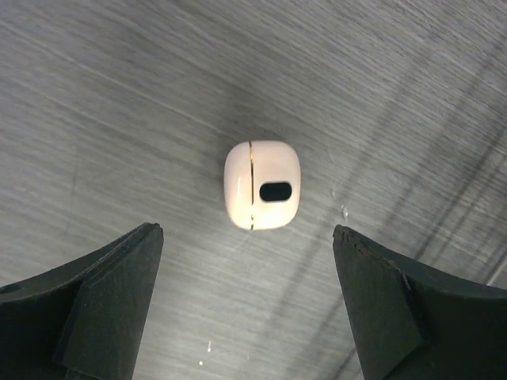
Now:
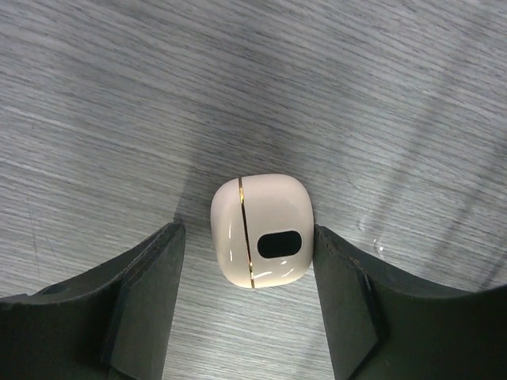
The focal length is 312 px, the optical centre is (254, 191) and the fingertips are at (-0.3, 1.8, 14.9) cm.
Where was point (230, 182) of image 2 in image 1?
[241, 144]
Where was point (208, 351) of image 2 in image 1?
[201, 291]
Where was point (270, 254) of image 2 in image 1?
[268, 198]
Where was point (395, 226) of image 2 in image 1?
[358, 196]
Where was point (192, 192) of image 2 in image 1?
[210, 151]
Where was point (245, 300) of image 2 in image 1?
[237, 247]
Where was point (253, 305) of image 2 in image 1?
[243, 252]
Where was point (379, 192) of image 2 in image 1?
[349, 168]
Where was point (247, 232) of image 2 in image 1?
[253, 181]
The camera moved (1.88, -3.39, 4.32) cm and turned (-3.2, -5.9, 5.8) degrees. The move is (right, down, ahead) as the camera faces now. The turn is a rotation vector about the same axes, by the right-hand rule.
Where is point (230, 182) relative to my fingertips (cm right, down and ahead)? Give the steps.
Match in image 1: (241, 144)
Lens distortion: small
Without the rotation = (241, 144) rotated by (3.2, 5.9, -5.8) degrees = (268, 126)
Disparity in y = 126 − 182 = -56 px
Pixels from centre = 126 − 191 = -65 px
Depth = (focal length × move down − pixels from centre × move ahead) ÷ disparity = (312 × (-3.39) − (-65) × 4.32) ÷ (-56) = (-1057.68 − (-280.8)) ÷ (-56) = -776.88 ÷ (-56) = 13.9 cm
Right of the camera = (x − centre x) × depth ÷ focal length = (230 − 254) × 13.9 ÷ 312 = -1.1 cm
Down from the camera = (y − centre y) × depth ÷ focal length = (182 − 191) × 13.9 ÷ 312 = -0.4 cm
From the fingertips = (right, down, depth) − fingertips = (-1.1, -0.4, 13.9) − (-0.3, 1.8, 14.9) = (-0.8, -2.2, -1.0) cm
Between the fingers? no
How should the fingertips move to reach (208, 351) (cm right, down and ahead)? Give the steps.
Match in image 1: (201, 291)
Lens distortion: small
Without the rotation = (201, 291) rotated by (3.2, 5.9, -5.8) degrees = (243, 274)
Disparity in y = 274 − 351 = -77 px
Pixels from centre = 274 − 191 = 83 px
Depth = (focal length × move down − pixels from centre × move ahead) ÷ disparity = (312 × (-3.39) − 83 × 4.32) ÷ (-77) = (-1057.68 − 358.56) ÷ (-77) = -1416.24 ÷ (-77) = 18.4 cm
Right of the camera = (x − centre x) × depth ÷ focal length = (208 − 254) × 18.4 ÷ 312 = -2.7 cm
Down from the camera = (y − centre y) × depth ÷ focal length = (351 − 191) × 18.4 ÷ 312 = 9.4 cm
From the fingertips = (right, down, depth) − fingertips = (-2.7, 9.4, 18.4) − (-0.3, 1.8, 14.9) = (-2.4, 7.6, 3.5) cm
Between the fingers? no
